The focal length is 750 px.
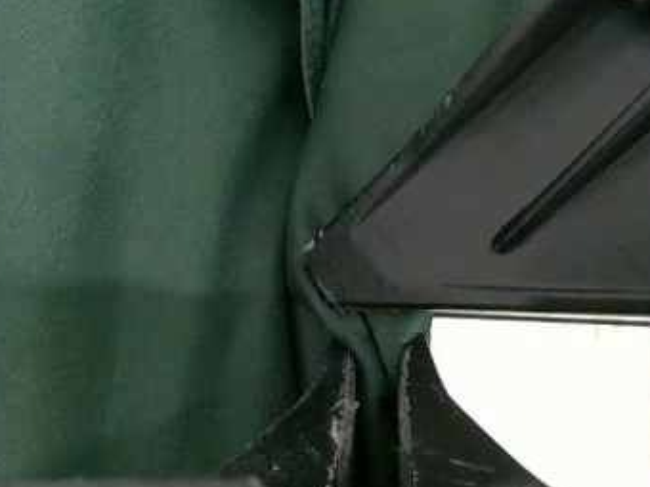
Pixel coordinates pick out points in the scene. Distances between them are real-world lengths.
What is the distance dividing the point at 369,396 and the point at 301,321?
0.099ft

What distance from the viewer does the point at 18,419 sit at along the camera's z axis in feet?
0.378

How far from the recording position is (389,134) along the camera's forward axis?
0.476ft

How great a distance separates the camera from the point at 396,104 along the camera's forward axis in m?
0.146

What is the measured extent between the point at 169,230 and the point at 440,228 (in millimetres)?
48

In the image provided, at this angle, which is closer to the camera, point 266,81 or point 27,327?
point 27,327

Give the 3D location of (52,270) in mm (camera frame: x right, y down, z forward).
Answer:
(-43, 4, 121)

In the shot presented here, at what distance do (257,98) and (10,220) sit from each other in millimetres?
56

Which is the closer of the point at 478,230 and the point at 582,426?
the point at 478,230

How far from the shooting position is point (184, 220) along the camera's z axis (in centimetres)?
13.9

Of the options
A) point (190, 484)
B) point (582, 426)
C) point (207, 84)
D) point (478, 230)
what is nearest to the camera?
point (190, 484)

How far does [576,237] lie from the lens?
0.388 ft

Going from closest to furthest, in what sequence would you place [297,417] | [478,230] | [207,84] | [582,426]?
1. [297,417]
2. [478,230]
3. [207,84]
4. [582,426]

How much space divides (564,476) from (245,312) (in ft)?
0.508

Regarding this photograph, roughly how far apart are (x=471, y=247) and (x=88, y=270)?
2.49 inches

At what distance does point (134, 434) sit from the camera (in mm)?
129

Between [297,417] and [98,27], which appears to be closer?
[297,417]

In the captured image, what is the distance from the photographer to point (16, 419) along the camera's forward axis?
0.115m

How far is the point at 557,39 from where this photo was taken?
0.120m

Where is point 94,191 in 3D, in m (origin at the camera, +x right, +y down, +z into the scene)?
(-0.038, -0.008, 0.127)

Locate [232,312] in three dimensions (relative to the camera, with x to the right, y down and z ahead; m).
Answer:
(-0.017, 0.013, 0.143)

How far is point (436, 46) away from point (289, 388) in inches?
2.89

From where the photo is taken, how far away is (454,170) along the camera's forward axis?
0.127 m
